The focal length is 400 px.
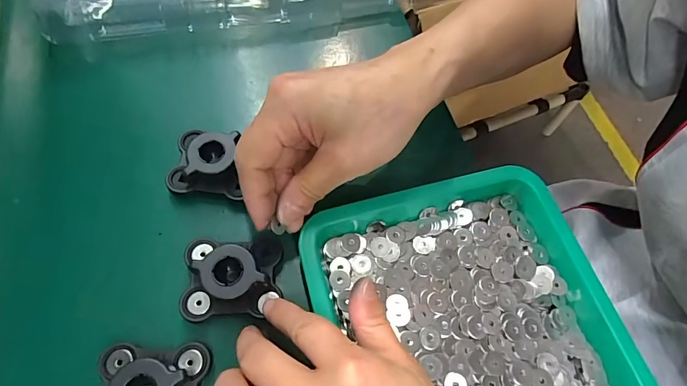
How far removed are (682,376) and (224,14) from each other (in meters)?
0.448

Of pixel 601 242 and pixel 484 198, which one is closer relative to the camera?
pixel 484 198

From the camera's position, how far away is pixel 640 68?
11.28 inches

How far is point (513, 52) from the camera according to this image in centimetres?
27.7

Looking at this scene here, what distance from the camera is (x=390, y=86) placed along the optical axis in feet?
0.700

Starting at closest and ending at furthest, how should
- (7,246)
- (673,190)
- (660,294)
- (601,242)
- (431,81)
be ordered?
(431,81)
(673,190)
(7,246)
(660,294)
(601,242)

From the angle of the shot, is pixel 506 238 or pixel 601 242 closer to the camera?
pixel 506 238

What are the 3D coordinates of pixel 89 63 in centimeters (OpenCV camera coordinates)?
(-20.4, -10.4, 32.0)

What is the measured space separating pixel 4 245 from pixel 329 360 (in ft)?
0.835

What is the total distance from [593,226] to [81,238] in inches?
17.20

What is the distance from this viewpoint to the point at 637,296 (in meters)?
0.315

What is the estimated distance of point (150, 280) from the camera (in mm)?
314

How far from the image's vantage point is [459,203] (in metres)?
0.281

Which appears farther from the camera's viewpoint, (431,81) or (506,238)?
(506,238)

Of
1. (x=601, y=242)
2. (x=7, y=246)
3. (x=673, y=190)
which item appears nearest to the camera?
(x=673, y=190)

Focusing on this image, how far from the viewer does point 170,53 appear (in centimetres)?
33.3

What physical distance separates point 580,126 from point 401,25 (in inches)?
41.90

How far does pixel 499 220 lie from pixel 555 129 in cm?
106.9

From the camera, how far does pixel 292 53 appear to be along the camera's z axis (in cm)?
35.0

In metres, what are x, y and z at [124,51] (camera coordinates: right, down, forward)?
(-0.180, -0.116, 0.327)

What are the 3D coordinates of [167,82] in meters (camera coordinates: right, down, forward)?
(-0.148, -0.093, 0.336)

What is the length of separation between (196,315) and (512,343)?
0.629 ft

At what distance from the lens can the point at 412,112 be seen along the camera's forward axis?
218 mm
